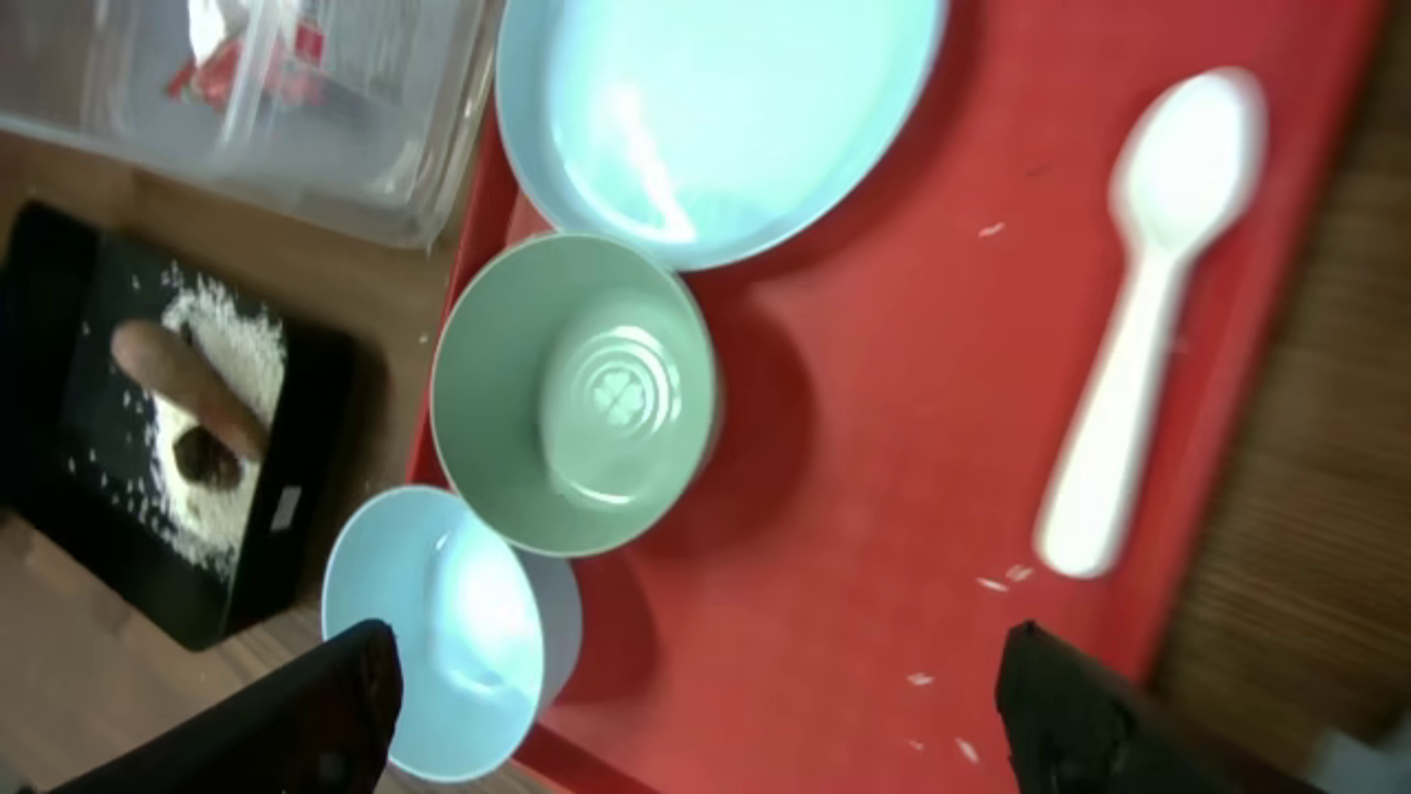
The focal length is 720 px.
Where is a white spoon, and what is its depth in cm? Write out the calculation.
Location: (1193, 155)
Opposite edges: (1048, 563), (1223, 68)
Span in pixels = sqrt((1223 - 1048)**2 + (563 - 68)**2) = 525 px
Real span ~ 16.0 cm
Distance = focal length * real span / span in pixels = 720 * 16.0 / 525 = 21.9 cm
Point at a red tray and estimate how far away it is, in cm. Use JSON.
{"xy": [909, 329], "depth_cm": 25.8}
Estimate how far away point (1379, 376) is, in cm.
20.8
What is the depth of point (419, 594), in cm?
33.4
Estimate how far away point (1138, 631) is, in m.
0.219
